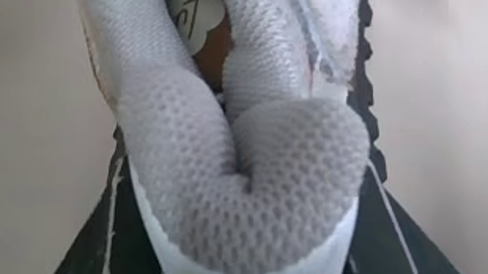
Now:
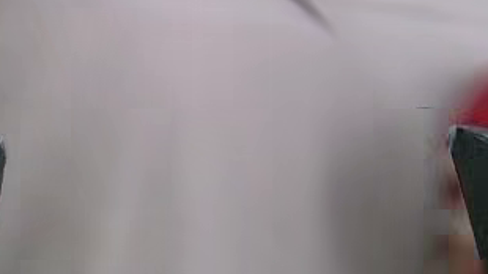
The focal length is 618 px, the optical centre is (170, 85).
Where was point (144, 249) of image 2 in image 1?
out of view
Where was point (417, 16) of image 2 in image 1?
out of view
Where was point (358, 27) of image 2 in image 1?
[448, 47]
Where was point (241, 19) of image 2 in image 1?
hidden
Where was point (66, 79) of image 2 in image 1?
[44, 36]
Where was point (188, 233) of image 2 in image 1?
out of view
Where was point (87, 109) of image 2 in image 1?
[60, 85]
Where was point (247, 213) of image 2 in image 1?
out of view
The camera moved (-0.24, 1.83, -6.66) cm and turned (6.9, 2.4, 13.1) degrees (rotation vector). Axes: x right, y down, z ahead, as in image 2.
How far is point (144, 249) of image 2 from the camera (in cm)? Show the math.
Same point in image 1: out of view, so can't triangulate
Depth ≈ 19.3 cm
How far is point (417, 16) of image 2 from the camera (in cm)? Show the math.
Same point in image 1: out of view, so can't triangulate
Depth ≈ 28.8 cm
